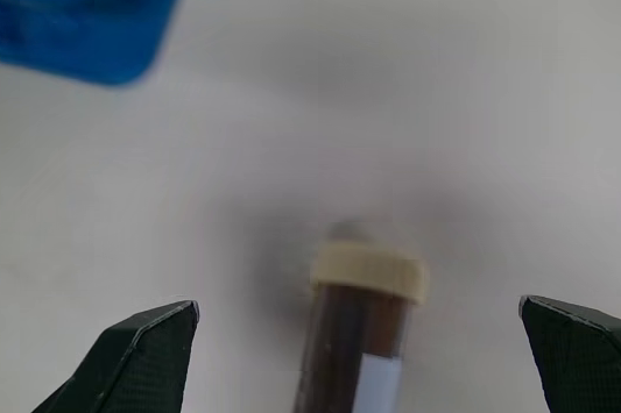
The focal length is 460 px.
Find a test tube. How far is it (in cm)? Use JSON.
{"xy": [368, 284], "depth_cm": 13.3}
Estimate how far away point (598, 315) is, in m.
0.080
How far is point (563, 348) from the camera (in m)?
0.085
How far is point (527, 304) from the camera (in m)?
0.098
